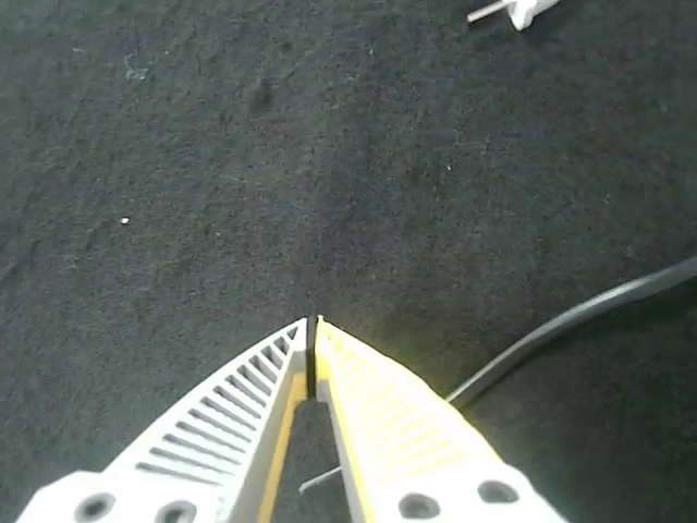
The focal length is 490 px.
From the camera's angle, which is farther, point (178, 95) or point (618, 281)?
point (178, 95)

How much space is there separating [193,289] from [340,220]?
0.176ft

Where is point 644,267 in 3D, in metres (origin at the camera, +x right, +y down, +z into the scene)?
(0.083, 0.003, 0.135)

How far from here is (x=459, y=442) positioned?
0.286 ft

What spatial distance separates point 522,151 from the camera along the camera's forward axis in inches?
5.77

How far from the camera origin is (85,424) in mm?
164

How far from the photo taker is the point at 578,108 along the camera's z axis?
14.5cm

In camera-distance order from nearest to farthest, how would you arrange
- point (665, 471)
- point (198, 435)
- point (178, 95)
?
point (198, 435)
point (665, 471)
point (178, 95)

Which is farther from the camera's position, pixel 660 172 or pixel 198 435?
pixel 660 172

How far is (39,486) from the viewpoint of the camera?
16.5 cm

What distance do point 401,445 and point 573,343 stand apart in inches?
2.83

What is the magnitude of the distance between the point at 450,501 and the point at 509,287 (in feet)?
0.264

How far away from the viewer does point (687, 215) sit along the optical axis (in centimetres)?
13.4

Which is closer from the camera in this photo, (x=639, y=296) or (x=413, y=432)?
(x=413, y=432)

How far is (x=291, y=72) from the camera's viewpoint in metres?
0.167

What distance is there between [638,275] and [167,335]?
14.2 cm

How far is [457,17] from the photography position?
158 mm

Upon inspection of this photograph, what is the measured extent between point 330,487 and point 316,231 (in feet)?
0.248

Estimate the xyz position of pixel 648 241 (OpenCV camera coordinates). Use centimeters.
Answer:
(8.5, -0.4, 13.6)

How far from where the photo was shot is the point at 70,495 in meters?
0.072

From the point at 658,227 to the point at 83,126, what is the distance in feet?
0.625

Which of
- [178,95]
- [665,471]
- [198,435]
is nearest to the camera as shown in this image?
[198,435]

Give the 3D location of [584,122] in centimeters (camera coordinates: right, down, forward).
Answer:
(7.2, -3.8, 14.4)
